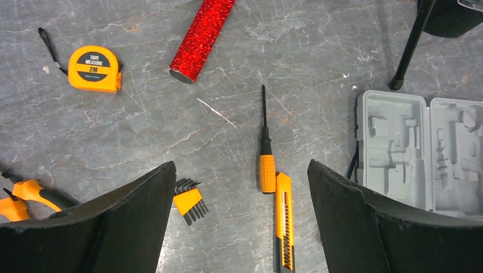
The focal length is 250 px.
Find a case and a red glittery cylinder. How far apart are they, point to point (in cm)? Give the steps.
Case: at (420, 139), depth ~ 40.1 cm
Red glittery cylinder: at (210, 18), depth ~ 33.6 cm
Gap in the image plane ~ 37.3 cm
Depth gap = 40.1 - 33.6 = 6.5 cm
Distance = sqrt(gap in the image plane**2 + depth gap**2) = sqrt(37.3**2 + 6.5**2) = 37.9 cm
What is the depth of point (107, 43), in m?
0.340
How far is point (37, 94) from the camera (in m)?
0.319
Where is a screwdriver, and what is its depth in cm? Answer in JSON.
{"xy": [267, 160], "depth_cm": 34.9}
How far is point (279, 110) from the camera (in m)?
0.378
